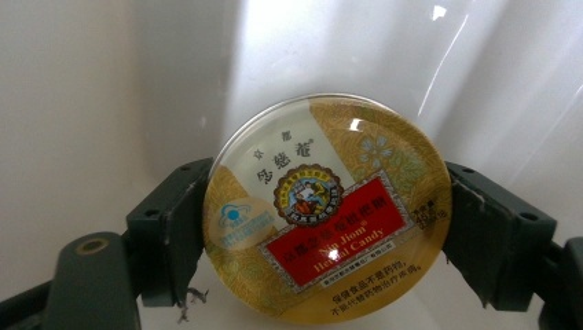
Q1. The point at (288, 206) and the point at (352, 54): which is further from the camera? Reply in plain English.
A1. The point at (352, 54), it's more distant.

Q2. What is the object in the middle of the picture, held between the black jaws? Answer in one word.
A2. Tin

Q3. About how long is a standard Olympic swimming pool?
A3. 50 metres

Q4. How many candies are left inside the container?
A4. The photo can't show that, because the container is closed.

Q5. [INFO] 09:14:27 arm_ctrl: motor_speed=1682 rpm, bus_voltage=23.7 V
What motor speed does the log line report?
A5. 1682 rpm

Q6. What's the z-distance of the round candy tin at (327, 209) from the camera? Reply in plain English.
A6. 0.076 meters, roughly.

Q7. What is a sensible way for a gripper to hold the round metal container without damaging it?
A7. Grip it evenly on opposite sides of its rim with gentle pressure so the thin metal doesn't dent or pop open.

